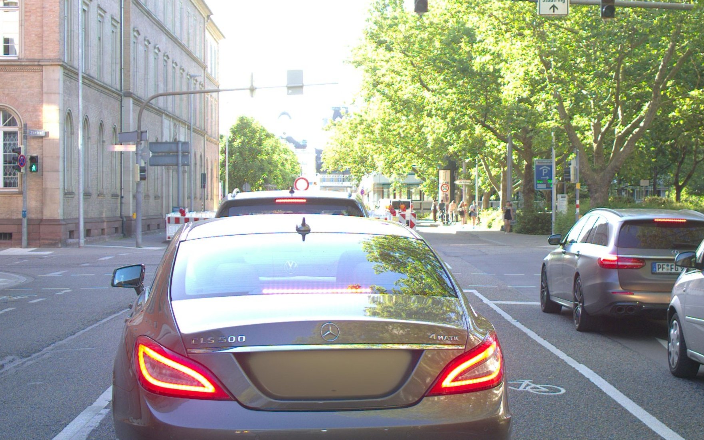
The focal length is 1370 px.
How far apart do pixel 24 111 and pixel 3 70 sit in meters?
1.46

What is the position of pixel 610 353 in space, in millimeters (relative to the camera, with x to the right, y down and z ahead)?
(2659, 1360, 14047)

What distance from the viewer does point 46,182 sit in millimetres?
44390

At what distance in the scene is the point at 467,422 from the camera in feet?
18.9

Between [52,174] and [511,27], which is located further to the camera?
[511,27]

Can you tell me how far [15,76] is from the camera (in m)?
44.3

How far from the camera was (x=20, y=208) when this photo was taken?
4438cm

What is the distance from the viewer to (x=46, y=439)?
8.95m

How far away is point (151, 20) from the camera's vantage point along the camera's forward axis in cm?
5934

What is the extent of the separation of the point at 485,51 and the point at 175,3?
15370mm

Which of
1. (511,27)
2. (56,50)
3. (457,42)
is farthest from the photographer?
(457,42)

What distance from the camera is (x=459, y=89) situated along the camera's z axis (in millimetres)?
65788

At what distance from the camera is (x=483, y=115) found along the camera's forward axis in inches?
2714

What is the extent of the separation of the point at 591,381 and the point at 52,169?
34.8m

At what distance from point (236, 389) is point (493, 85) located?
60626mm

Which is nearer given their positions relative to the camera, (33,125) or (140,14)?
(33,125)

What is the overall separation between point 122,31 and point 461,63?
19.3 m

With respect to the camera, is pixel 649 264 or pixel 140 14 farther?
pixel 140 14

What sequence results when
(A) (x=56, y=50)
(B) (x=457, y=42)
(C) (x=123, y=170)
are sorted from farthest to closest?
1. (B) (x=457, y=42)
2. (C) (x=123, y=170)
3. (A) (x=56, y=50)

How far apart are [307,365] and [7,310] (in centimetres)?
1489

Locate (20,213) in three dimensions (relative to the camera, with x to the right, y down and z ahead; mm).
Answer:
(-10747, -229, 44412)

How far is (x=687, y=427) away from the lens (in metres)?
9.42

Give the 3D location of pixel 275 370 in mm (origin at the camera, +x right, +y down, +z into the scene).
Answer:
(-314, 617, 5652)
